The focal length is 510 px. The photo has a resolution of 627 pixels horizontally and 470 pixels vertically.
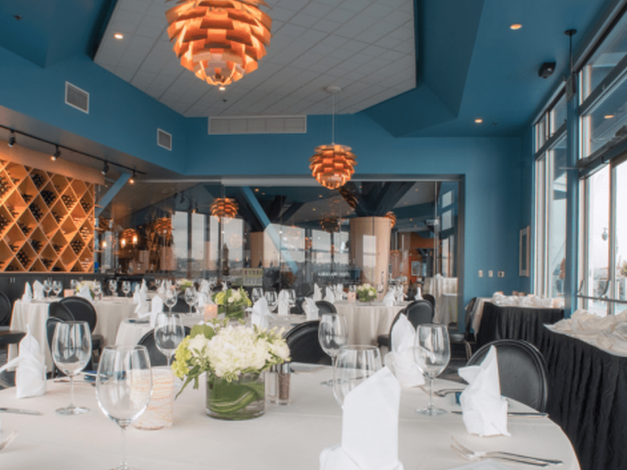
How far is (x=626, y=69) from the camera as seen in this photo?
474 cm

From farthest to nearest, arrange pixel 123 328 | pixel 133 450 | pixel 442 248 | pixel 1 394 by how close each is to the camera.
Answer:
pixel 442 248
pixel 123 328
pixel 1 394
pixel 133 450

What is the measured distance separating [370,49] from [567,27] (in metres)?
2.42

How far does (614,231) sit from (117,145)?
677 cm

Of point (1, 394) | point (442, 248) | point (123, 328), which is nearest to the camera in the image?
point (1, 394)

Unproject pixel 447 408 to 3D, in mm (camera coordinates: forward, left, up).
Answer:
(1643, -429, -553)

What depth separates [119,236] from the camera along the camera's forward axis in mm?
10239

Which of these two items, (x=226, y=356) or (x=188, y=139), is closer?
(x=226, y=356)

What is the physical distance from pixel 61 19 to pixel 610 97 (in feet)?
19.6

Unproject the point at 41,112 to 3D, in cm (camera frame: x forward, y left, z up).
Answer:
(638, 341, 154)

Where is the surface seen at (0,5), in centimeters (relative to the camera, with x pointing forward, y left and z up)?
(523, 322, 236)

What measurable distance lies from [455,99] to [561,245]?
8.10 feet

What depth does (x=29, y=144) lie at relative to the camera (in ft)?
25.3

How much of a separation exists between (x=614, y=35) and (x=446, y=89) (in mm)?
2397

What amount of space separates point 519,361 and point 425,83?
21.1 ft

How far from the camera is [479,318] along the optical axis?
7680 mm

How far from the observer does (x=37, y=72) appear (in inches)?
248

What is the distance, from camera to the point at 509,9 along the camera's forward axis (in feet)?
15.1

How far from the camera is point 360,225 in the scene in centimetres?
992

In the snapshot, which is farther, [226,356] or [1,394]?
[1,394]

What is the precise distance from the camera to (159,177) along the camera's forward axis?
10001mm

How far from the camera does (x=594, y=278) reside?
18.7 feet

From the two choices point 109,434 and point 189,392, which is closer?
point 109,434
